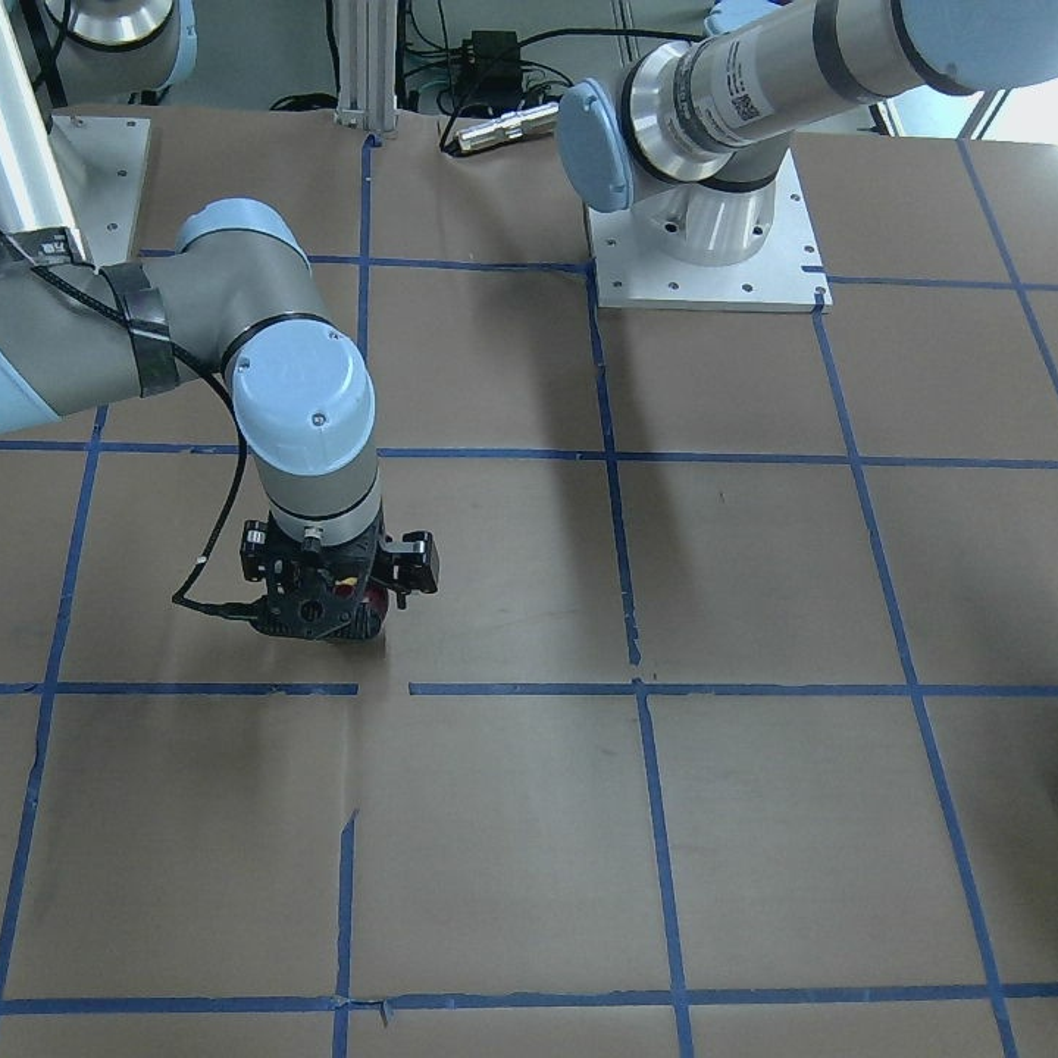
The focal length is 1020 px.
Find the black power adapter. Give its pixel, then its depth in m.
(487, 66), 2.286 m
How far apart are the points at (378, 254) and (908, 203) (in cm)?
61.8
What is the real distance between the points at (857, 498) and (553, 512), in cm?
29.5
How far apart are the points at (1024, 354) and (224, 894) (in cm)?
95.5
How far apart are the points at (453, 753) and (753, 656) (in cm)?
27.5
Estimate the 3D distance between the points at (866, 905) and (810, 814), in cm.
7.6
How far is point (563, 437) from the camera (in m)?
0.991
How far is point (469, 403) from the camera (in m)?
1.002
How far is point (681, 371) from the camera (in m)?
1.039
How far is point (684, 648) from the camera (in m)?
0.883
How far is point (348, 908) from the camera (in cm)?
76.7
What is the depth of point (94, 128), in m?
1.155
